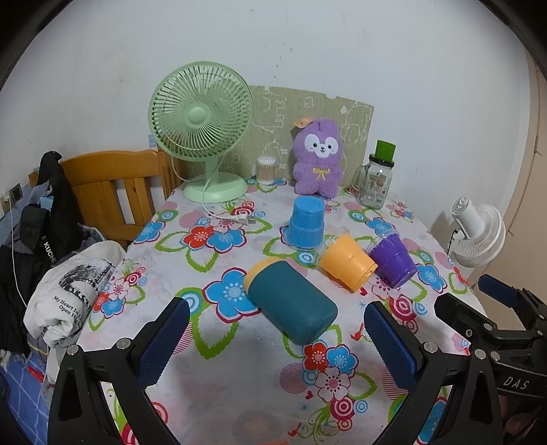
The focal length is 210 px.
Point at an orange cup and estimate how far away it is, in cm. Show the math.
Location: (342, 257)
Endpoints: (332, 275), (359, 245)
Size in pixels = √((359 - 332)² + (275 - 245)²) = 40 px
Actual size ≈ 5.9 cm
Depth = focal length · actual size / size in pixels = 210 · 5.9 / 40 = 31.0 cm
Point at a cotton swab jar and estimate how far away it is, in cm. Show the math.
Location: (266, 164)
Endpoints: (266, 155), (266, 185)
Size in pixels = 185 - 155 = 30 px
Actual size ≈ 8.8 cm
Depth = focal length · actual size / size in pixels = 210 · 8.8 / 30 = 61.6 cm
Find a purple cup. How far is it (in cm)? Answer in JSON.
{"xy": [388, 252], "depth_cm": 30.2}
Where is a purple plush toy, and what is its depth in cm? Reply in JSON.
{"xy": [318, 149], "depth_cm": 50.4}
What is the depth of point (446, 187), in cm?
64.1
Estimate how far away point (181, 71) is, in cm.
27.5
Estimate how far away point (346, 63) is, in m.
0.419
